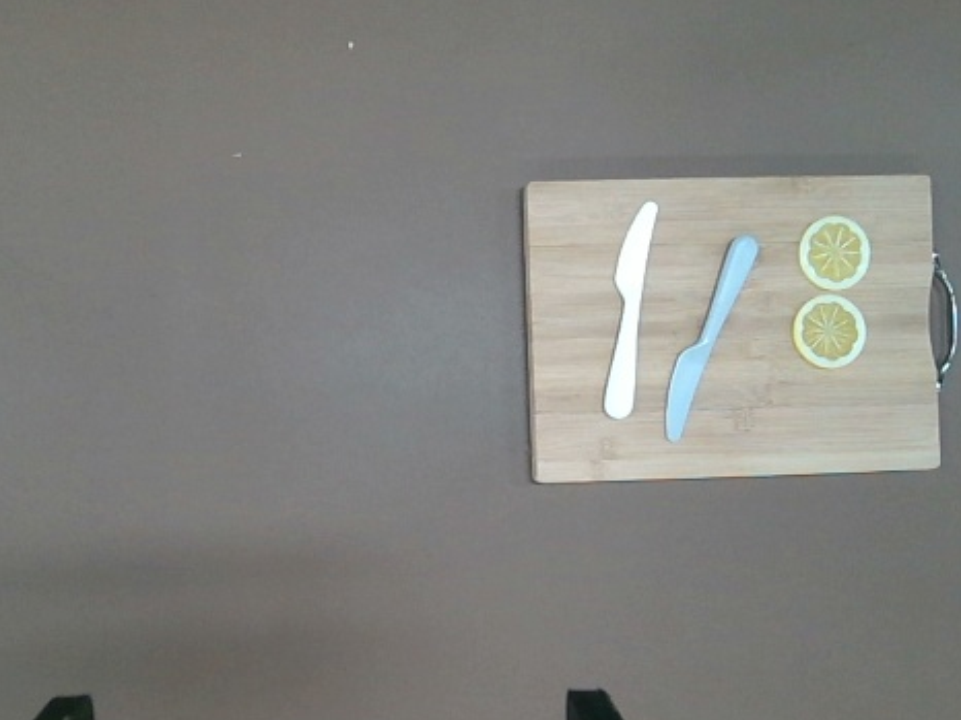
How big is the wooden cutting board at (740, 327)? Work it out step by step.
Physical size ≈ 32.6 cm
Endpoints: (529, 332), (931, 323)
Apparent size = sqrt((931 - 529)^2 + (332 - 323)^2) = 402 px
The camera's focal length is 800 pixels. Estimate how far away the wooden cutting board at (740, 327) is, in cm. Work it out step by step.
Distance = focal length * physical size / apparent size = 800 * 32.6 / 402 = 64.9 cm
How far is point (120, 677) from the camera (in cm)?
62.8
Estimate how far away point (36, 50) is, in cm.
63.3
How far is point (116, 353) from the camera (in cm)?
63.1
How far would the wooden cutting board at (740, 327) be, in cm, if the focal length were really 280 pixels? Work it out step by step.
Distance = focal length * physical size / apparent size = 280 * 32.6 / 402 = 22.7 cm
